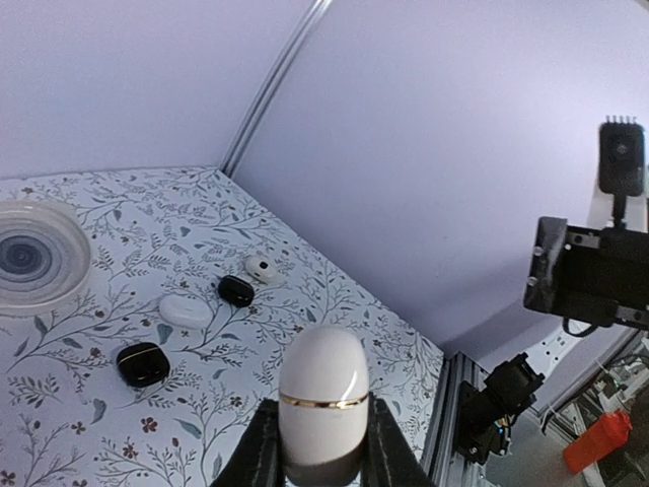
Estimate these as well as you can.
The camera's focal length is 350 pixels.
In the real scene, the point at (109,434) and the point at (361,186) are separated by 658 millimetres, point to point.
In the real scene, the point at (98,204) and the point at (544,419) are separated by 1024 millimetres, point to point.
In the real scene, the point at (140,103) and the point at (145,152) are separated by 115 millimetres, point to point.
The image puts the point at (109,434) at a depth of 230 millimetres.
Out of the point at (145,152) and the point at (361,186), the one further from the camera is the point at (361,186).
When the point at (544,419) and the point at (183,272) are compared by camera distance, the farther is the point at (544,419).
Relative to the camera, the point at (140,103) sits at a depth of 527 millimetres.
